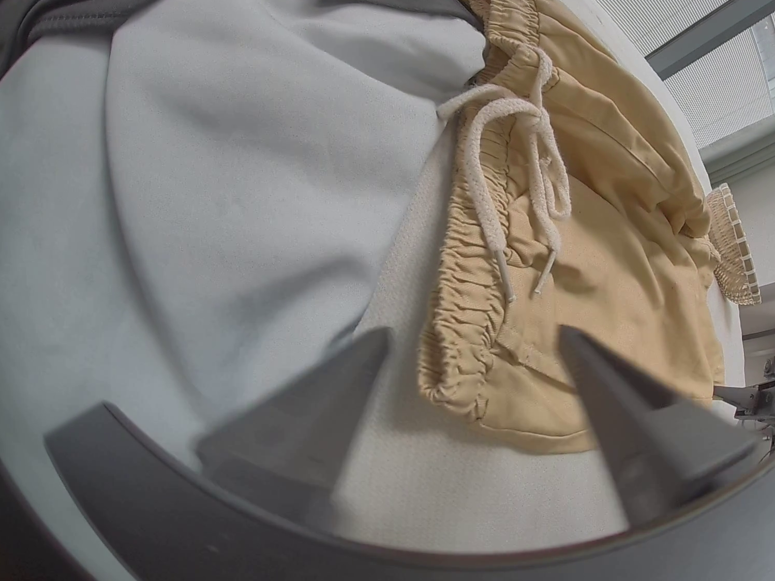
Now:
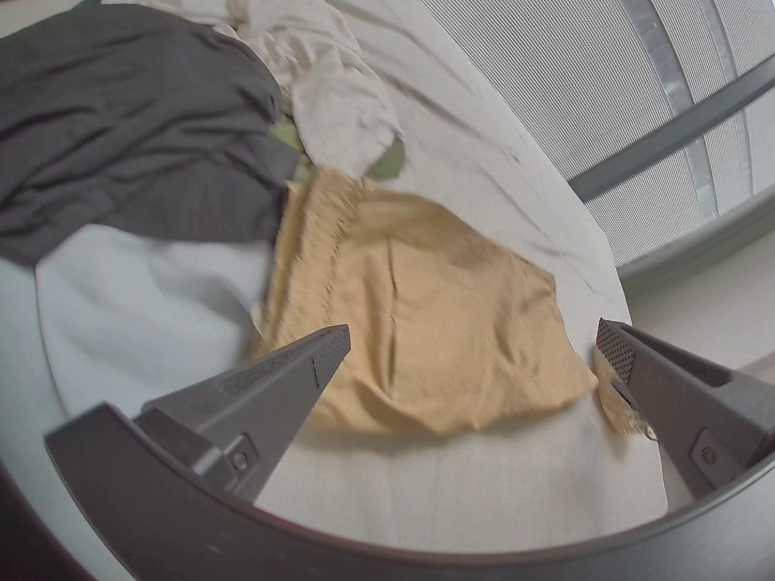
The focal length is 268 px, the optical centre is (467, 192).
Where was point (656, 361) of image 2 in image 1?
on the gripper
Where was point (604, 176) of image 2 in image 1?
[673, 56]
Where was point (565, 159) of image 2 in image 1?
[630, 39]
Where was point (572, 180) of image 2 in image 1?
[639, 63]
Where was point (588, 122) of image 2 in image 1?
out of view
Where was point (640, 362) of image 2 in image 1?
on the gripper
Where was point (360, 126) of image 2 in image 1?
out of view
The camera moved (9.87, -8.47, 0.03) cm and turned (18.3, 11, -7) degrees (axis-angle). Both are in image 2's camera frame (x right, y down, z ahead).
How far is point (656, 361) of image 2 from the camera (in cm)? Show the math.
In image 1: it moves with the camera, so can't triangulate
Depth ≈ 5.5 cm
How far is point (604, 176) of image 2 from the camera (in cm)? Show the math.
In image 1: (673, 56)
Lens distortion: too large to triangulate
Depth ≈ 134.3 cm
